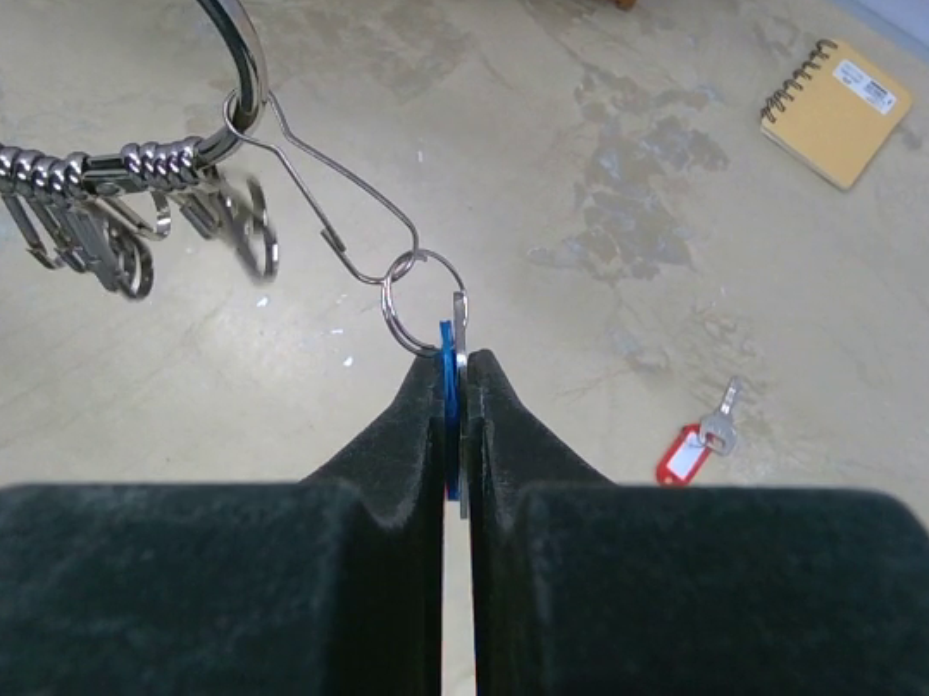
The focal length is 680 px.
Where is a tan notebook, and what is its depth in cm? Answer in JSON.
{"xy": [838, 109], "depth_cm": 50.9}
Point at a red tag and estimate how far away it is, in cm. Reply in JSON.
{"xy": [685, 455], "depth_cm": 43.8}
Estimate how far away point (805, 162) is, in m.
0.50
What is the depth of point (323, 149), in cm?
49.1
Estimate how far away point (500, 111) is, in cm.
50.6
